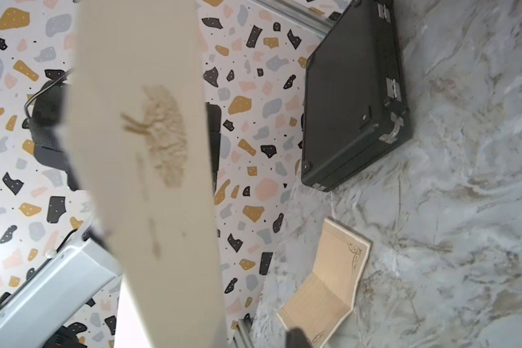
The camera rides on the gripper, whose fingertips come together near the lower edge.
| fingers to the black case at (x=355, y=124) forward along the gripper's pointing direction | 386 millimeters |
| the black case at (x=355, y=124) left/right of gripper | right |
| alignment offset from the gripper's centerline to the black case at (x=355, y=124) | right: 142 millimeters, down: 88 millimeters |
